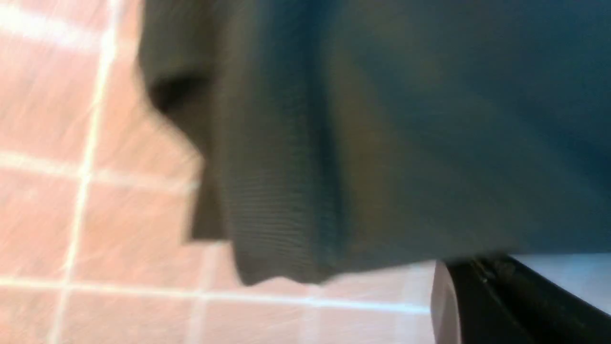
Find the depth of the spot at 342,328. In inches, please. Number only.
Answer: 7.4
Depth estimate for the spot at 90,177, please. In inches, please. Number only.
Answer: 5.5
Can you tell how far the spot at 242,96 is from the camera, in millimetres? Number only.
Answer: 111
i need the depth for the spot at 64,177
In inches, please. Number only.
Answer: 5.4
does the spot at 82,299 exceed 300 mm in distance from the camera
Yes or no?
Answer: no
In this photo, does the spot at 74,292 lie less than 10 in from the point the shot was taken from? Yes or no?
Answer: yes
